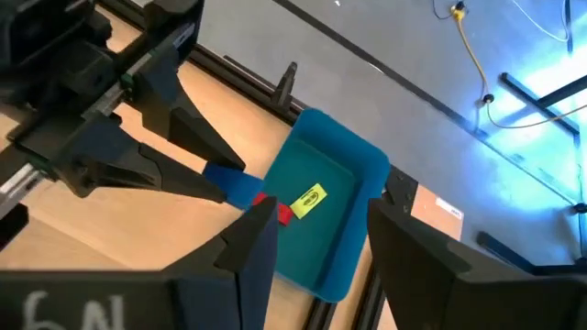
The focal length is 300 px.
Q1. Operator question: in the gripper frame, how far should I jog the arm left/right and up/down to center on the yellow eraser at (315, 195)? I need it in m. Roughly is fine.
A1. 0.02 to the right; 0.12 down

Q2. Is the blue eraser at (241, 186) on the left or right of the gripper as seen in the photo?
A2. left

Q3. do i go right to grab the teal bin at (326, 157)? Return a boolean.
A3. true

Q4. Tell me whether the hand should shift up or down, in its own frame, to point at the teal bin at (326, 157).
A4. down

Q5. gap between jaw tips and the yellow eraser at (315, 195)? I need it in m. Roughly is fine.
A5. 0.27

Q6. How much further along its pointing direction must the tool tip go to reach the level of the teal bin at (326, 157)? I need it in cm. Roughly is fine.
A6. 29

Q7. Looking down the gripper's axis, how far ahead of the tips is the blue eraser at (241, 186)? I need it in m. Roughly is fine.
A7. 0.06

